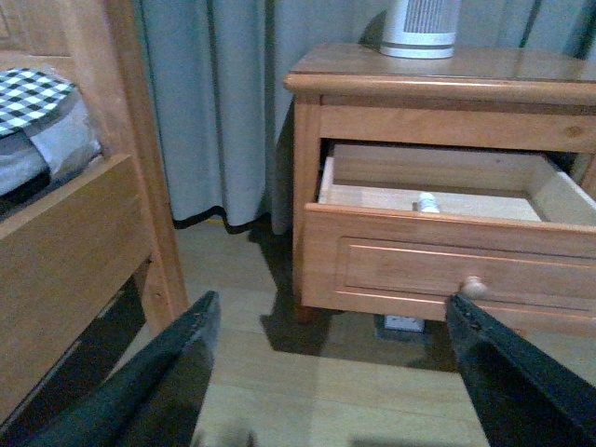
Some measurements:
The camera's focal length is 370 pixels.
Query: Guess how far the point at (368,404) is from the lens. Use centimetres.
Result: 62.1 centimeters.
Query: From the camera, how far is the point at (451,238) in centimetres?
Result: 37.9 centimeters.
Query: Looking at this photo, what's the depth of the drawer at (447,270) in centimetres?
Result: 40.0 centimeters.
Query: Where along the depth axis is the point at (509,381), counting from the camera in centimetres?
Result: 7.3 centimeters.
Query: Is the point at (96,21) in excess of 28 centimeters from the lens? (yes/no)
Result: Yes.
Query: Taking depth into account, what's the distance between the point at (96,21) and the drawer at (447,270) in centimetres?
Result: 45.2 centimeters.
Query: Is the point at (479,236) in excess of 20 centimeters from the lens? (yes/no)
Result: Yes.
